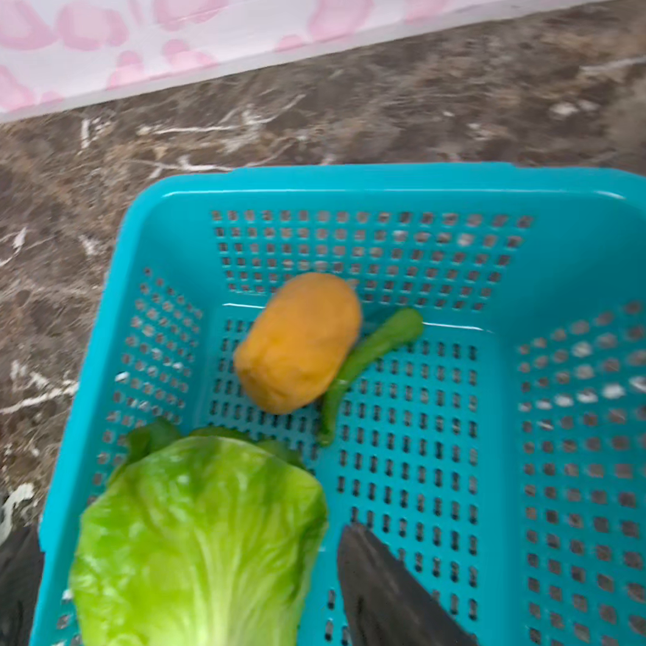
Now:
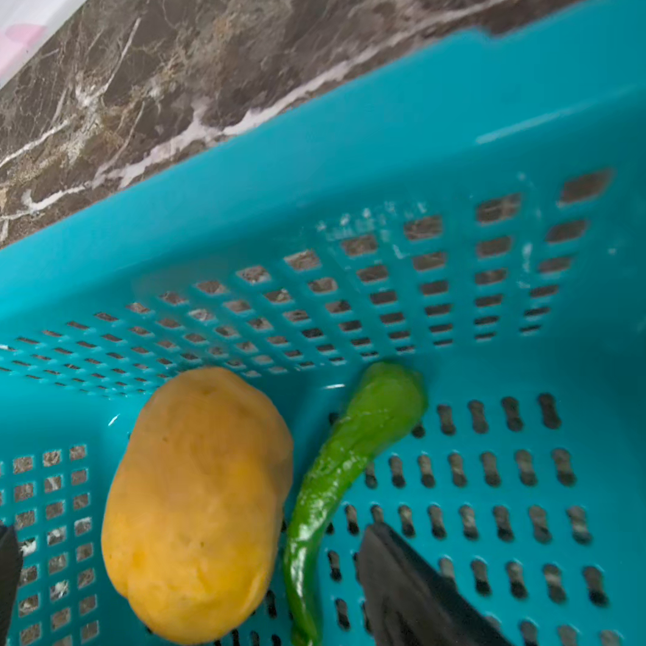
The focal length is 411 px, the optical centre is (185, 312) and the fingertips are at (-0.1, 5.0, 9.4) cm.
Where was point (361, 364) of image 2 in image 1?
[395, 306]
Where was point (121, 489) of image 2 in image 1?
[280, 305]
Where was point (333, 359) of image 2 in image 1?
[383, 300]
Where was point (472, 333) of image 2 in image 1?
[456, 298]
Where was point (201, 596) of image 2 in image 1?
[305, 369]
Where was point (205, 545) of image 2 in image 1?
[320, 341]
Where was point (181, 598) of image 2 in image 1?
[294, 368]
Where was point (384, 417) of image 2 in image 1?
[406, 328]
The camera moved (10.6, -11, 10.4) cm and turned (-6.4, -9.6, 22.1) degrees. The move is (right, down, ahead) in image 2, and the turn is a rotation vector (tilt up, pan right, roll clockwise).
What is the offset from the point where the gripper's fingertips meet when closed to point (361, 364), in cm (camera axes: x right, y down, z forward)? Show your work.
In image 1: (395, 306)
Lens distortion: small
Corrected for the turn = (395, 306) rotated by (6.4, 9.6, -22.1) degrees = (465, 154)
Parallax in y = 154 - 364 = -210 px
Pixels from centre = 154 - 312 = -158 px
Depth = (focal length * move down - pixels from centre * move ahead) / parallax = (411 * (-11) - (-158) * 10.4) / (-210) = (-4521 - (-1643.2)) / (-210) = -2877.8 / (-210) = 13.7 cm
Right of the camera = (x - centre x) * depth / focal length = (361 - 185) * 13.7 / 411 = 5.9 cm
Down from the camera = (y - centre y) * depth / focal length = (364 - 312) * 13.7 / 411 = 1.7 cm
Offset = (right, down, depth) - fingertips = (5.9, 1.7, 13.7) - (-0.1, 5.0, 9.4) = (6.0, -3.3, 4.3) cm
Would the fingertips close on that exact spot? no
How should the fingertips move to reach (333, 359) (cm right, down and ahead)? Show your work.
In image 1: (383, 300)
Lens distortion: small
Corrected for the turn = (383, 300) rotated by (6.4, 9.6, -22.1) degrees = (448, 154)
Parallax in y = 154 - 359 = -205 px
Pixels from centre = 154 - 312 = -158 px
Depth = (focal length * move down - pixels from centre * move ahead) / parallax = (411 * (-11) - (-158) * 10.4) / (-205) = (-4521 - (-1643.2)) / (-205) = -2877.8 / (-205) = 14.0 cm
Right of the camera = (x - centre x) * depth / focal length = (333 - 185) * 14.0 / 411 = 5.0 cm
Down from the camera = (y - centre y) * depth / focal length = (359 - 312) * 14.0 / 411 = 1.6 cm
Offset = (right, down, depth) - fingertips = (5.0, 1.6, 14.0) - (-0.1, 5.0, 9.4) = (5.1, -3.4, 4.6) cm
Would the fingertips close on that exact spot? no
